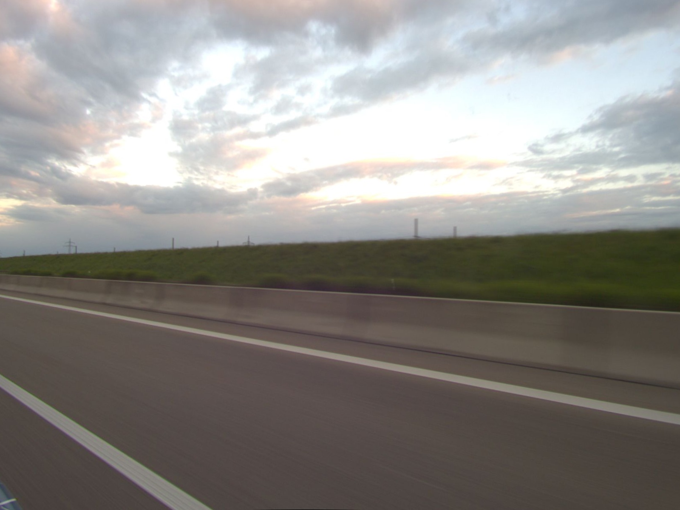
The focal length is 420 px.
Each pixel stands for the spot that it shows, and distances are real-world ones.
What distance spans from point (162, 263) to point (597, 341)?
5922 cm

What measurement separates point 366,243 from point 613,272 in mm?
20201

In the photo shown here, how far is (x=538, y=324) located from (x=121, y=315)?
407 inches

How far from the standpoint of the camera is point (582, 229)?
29476mm

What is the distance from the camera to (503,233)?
33023 mm

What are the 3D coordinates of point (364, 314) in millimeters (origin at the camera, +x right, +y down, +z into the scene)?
(419, 1040, 7657)

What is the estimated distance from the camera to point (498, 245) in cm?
3199

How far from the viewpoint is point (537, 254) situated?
29177mm

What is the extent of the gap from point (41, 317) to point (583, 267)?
89.6 ft

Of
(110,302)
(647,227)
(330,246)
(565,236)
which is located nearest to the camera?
(110,302)

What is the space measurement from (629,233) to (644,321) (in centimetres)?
2678

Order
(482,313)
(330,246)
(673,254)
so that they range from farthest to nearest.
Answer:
(330,246)
(673,254)
(482,313)

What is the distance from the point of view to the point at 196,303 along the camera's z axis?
10784 millimetres

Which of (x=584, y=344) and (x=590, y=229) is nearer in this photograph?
(x=584, y=344)

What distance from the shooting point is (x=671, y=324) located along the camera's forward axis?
5146mm

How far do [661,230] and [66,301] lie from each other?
32.1 meters

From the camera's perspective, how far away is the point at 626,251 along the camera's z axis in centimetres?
2639

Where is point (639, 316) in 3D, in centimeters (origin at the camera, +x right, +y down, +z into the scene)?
(356, 72, 534)

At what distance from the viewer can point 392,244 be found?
124 ft

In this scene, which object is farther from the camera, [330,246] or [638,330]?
[330,246]

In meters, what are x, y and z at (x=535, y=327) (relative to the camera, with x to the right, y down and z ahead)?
(2.64, 0.96, 5.96)

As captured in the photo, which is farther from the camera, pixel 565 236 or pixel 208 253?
pixel 208 253

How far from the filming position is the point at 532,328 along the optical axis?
599 centimetres
